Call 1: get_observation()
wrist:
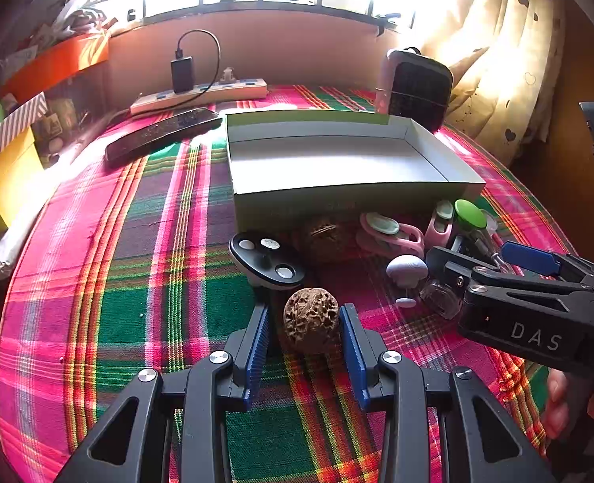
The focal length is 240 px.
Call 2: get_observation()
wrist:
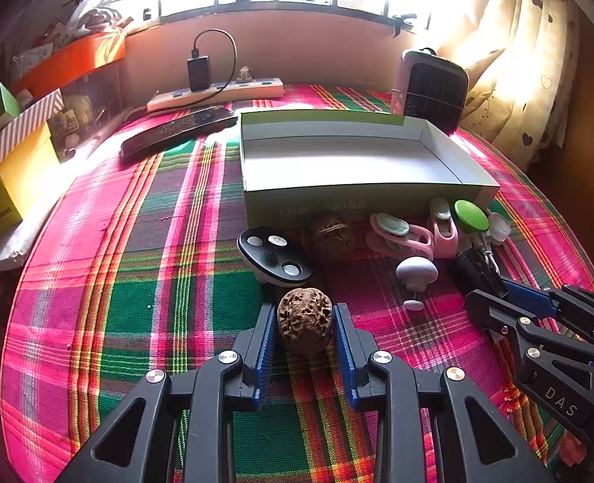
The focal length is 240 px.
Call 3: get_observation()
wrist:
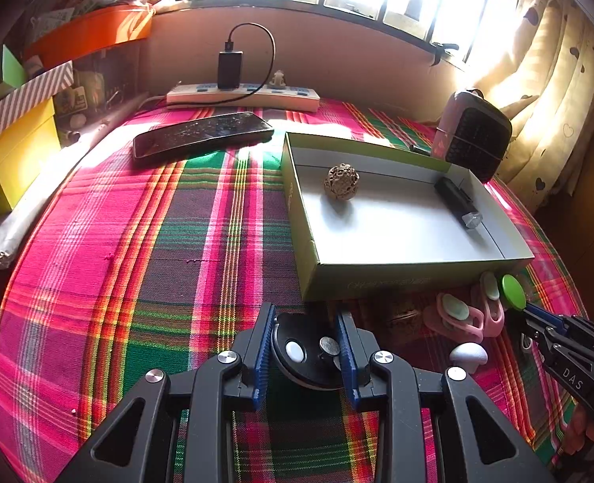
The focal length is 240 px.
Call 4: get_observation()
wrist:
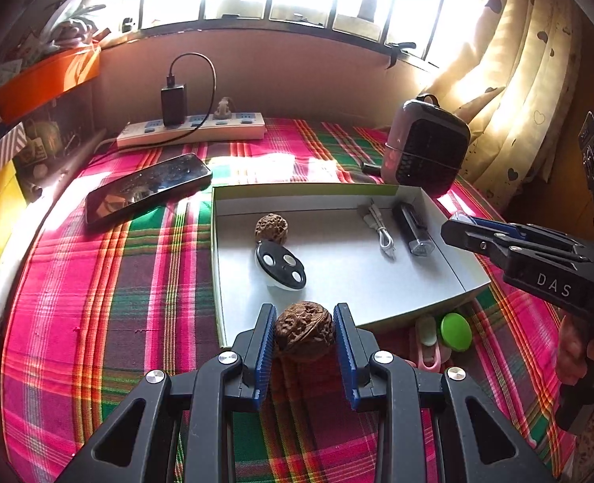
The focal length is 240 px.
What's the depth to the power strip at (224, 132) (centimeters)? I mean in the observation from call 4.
about 34.5 cm
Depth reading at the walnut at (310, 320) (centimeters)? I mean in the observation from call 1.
about 9.8 cm
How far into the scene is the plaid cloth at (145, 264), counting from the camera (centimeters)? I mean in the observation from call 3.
about 13.3 cm
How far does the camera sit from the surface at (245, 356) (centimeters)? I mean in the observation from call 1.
about 7.8 cm
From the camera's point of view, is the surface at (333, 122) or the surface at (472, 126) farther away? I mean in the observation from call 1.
the surface at (472, 126)
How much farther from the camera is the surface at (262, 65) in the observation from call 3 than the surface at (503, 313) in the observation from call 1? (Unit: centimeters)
36.4 cm
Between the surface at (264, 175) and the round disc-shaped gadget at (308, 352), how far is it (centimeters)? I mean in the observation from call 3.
about 15.7 cm
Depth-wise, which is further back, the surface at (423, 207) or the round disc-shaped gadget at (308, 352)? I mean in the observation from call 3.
the surface at (423, 207)
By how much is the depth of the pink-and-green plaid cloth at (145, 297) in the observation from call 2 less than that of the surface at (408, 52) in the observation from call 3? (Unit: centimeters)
27.6 cm
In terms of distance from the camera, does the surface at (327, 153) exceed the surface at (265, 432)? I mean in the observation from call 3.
yes
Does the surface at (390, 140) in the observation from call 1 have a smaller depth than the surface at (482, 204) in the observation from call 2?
no
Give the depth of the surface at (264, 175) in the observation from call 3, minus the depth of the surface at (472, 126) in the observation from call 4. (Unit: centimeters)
-26.9 cm
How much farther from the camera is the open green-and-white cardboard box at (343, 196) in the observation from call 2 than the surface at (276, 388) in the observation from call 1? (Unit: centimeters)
5.0 cm
